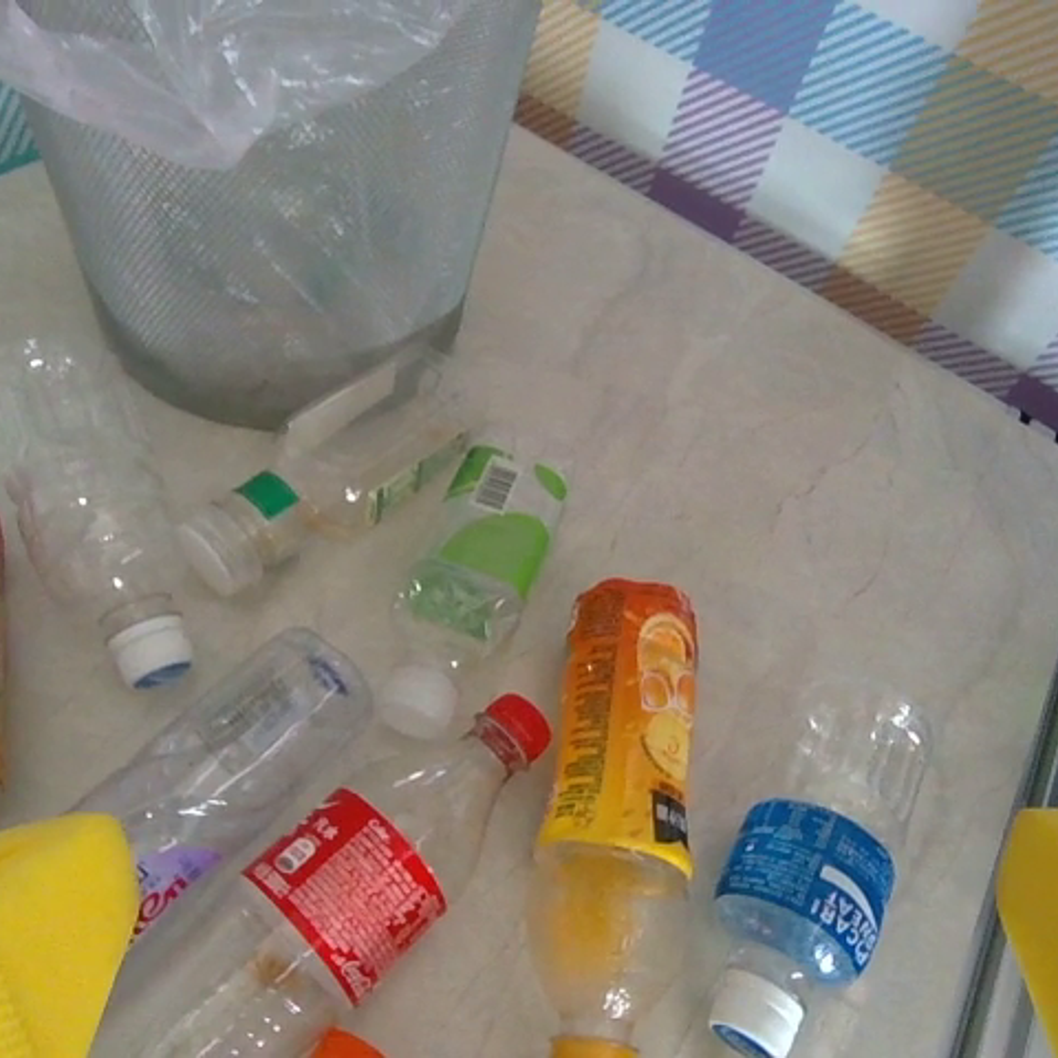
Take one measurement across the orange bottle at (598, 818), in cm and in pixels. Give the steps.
Actual span ~ 5.5 cm
Edge pixels: (545, 814), (685, 825)
Apparent span = sqrt((685 - 545)**2 + (825 - 814)**2) = 140 px
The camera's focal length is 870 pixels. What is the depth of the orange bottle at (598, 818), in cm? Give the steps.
Distance from the camera = focal length * actual span / apparent span = 870 * 5.5 / 140 = 34.2 cm
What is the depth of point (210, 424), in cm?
46.9
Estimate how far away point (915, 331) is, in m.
0.72
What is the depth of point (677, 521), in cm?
50.0
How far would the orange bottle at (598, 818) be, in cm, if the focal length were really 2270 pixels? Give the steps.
Distance from the camera = focal length * actual span / apparent span = 2270 * 5.5 / 140 = 89.2 cm
